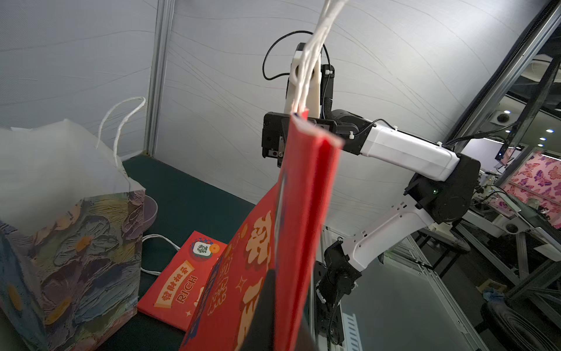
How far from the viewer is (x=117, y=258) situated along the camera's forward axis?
265 mm

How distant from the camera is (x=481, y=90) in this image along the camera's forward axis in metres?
0.587

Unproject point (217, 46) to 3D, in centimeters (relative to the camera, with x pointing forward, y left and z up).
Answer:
(66.1, 20.0, 38.8)

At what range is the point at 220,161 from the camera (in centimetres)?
79.0

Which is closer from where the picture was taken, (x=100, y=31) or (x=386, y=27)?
(x=100, y=31)

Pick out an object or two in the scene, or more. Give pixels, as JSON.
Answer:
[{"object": "bag", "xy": [297, 212]}]

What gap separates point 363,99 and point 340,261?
473 mm

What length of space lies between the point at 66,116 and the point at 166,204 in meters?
0.313

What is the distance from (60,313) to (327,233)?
72.6cm

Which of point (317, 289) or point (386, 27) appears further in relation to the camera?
point (386, 27)

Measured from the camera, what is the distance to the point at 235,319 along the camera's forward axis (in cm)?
10.6

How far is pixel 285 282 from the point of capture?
6.4 cm

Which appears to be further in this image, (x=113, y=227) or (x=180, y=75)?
(x=180, y=75)

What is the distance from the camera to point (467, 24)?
0.540m

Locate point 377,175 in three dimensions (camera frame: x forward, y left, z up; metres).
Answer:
(0.721, -0.367, -0.019)

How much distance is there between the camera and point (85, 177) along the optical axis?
30.8cm

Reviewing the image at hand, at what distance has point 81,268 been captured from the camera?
22.8cm

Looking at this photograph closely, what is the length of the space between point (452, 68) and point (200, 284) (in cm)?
87.4
